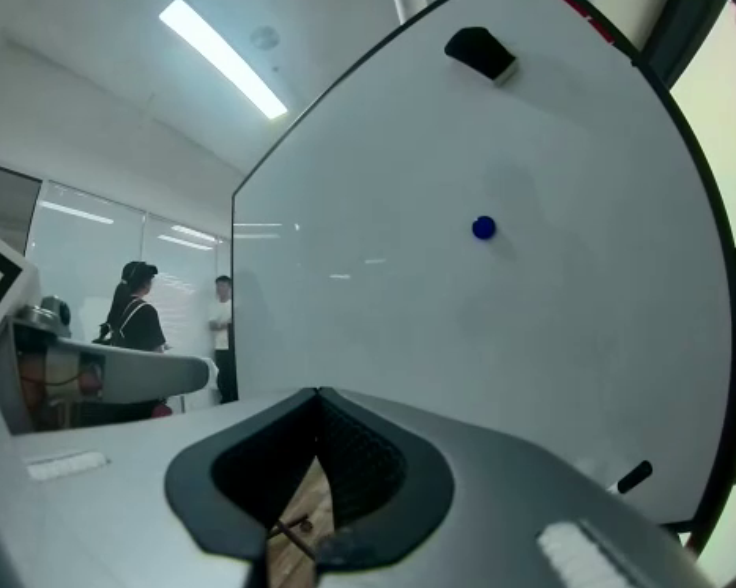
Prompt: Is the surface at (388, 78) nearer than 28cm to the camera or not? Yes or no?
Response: No.

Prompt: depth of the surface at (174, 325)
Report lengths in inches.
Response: ~85.4in.

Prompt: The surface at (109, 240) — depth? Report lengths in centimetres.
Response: ~145.1cm.

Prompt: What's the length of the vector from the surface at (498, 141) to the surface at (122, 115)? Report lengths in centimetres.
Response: ~334.7cm.

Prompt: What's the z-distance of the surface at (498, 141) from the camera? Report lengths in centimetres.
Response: ~27.9cm.

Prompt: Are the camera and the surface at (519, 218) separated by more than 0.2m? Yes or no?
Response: Yes.

